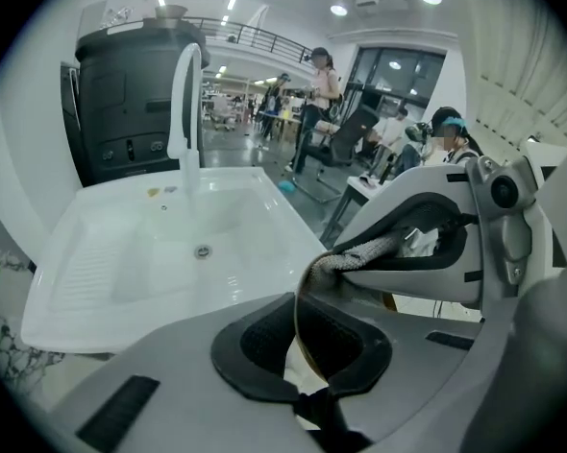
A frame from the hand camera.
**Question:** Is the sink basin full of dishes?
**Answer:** No, the basin has no dishes in it.

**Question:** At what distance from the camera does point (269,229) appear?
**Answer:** Approximately 409 mm.

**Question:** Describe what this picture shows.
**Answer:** A grey gripper with black pads holds some greyish fabric beside a white sink, with several people and a chair in a large bright room behind.

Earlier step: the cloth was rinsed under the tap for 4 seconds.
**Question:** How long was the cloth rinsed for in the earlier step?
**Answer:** 4 seconds

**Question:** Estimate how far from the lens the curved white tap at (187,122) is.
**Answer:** About 462 mm.

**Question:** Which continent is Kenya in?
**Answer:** Kenya is in Africa.

